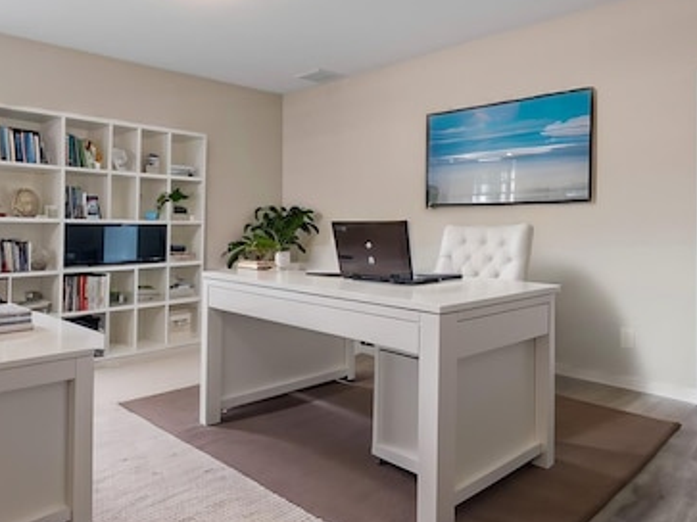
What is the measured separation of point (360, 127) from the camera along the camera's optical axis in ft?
16.1

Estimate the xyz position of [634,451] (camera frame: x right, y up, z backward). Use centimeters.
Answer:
(127, -86, -261)

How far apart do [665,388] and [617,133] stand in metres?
1.60

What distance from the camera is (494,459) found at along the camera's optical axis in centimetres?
219

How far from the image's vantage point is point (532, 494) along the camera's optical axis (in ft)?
7.17

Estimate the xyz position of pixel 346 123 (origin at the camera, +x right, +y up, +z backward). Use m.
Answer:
(-0.04, 1.32, -5.02)

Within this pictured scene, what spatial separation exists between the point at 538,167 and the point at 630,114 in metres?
0.62

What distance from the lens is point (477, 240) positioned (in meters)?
3.41

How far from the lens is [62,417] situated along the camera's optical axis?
4.95 ft

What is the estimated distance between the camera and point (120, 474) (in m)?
2.14

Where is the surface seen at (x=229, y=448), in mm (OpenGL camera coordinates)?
(-569, -874, -2468)

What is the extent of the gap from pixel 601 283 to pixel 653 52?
4.76ft

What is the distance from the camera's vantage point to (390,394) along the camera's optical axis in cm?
233

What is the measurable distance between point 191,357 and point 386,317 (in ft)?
8.80

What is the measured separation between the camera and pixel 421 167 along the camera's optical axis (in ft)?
14.7

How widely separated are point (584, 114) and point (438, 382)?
103 inches

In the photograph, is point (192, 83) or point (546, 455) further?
point (192, 83)

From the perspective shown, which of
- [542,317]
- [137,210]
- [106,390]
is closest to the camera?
[542,317]

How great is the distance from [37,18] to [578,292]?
4105 millimetres

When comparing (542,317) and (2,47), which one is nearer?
(542,317)

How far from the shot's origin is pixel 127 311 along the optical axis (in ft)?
13.8

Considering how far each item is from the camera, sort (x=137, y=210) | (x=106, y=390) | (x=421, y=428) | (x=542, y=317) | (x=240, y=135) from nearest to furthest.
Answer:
(x=421, y=428), (x=542, y=317), (x=106, y=390), (x=137, y=210), (x=240, y=135)
